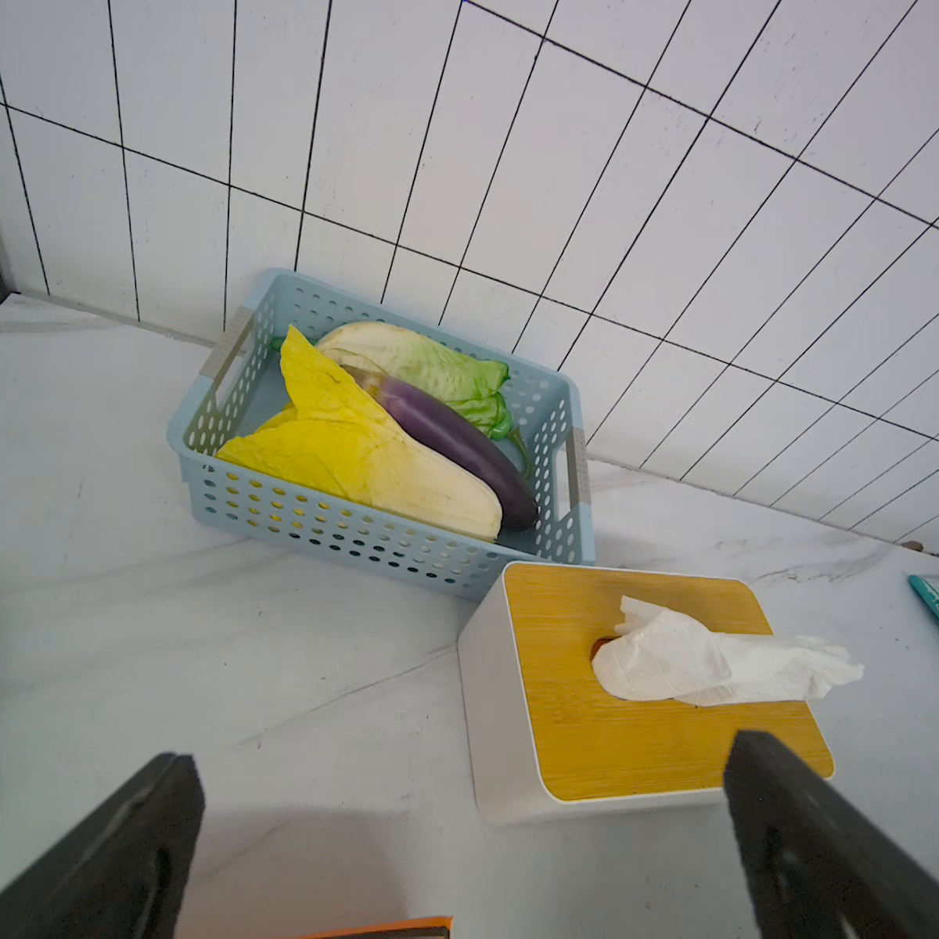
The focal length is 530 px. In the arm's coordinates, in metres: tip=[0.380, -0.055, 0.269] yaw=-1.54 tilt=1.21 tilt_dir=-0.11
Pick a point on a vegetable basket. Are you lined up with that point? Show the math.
Vegetable basket: pixel (347, 531)
Going straight down, the gripper lands at: (266, 899)
Offset right in the image ≈ 0.012 m
Offset up in the image ≈ 0.187 m
Image right, in the arm's axes = (cos(yaw), sin(yaw)) = (cos(-1.54), sin(-1.54)) = (0.031, -1.000)
Image up, in the arm's axes = (-sin(yaw), cos(yaw)) = (1.000, 0.031)
Move = offset right · image right + offset up · image up = 0.012 · (0.031, -1.000) + 0.187 · (1.000, 0.031) = (0.187, -0.006) m
Goal = tip + move = (0.380, -0.055) + (0.187, -0.006) = (0.567, -0.061) m
Distance to move = √(0.187² + (-0.006)²) = 0.187 m
Lined up (within 0.02 m)? 0.187 ≥ 0.02, so no
